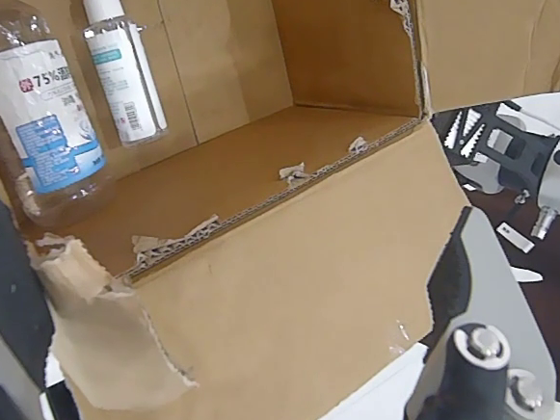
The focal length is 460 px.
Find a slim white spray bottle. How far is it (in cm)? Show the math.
Location: (118, 60)
Edge pixels: (92, 56), (142, 41)
Size in the image = √((142 - 92)² + (56 - 41)²) = 52 px
True size ≈ 3.8 cm
Distance = focal length · true size / size in the image = 460 · 3.8 / 52 = 33.6 cm
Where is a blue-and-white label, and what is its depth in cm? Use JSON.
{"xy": [36, 111], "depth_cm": 28.3}
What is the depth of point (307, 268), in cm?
27.4
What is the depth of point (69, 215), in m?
0.31
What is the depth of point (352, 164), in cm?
30.2
